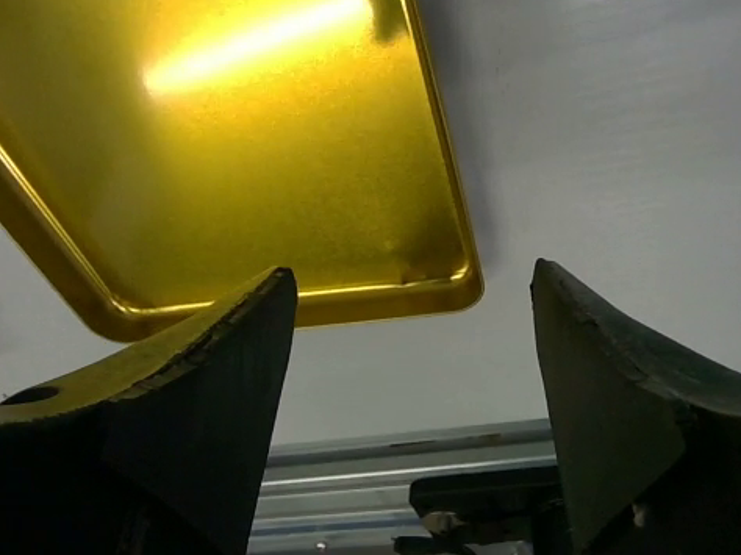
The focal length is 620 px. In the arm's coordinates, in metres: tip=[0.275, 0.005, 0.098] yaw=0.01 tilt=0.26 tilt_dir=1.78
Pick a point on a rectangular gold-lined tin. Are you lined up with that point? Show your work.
Rectangular gold-lined tin: pixel (186, 97)
Where the gripper would land: (430, 125)
Error right in the picture ≈ -0.084 m
Error up in the picture ≈ 0.008 m
Picture right, in the arm's axes = (cos(yaw), sin(yaw)) = (cos(0.01), sin(0.01)) = (1.000, 0.010)
Picture up, in the arm's axes = (-sin(yaw), cos(yaw)) = (-0.010, 1.000)
Move = error right * picture right + error up * picture up = -0.084 * (1.000, 0.010) + 0.008 * (-0.010, 1.000) = (-0.084, 0.007) m
Goal = tip + move = (0.275, 0.005) + (-0.084, 0.007) = (0.191, 0.012) m
Length of the move = sqrt((-0.084)^2 + 0.007^2) = 0.084 m
Lined up (within 0.02 m)? 0.084 >= 0.02, so no
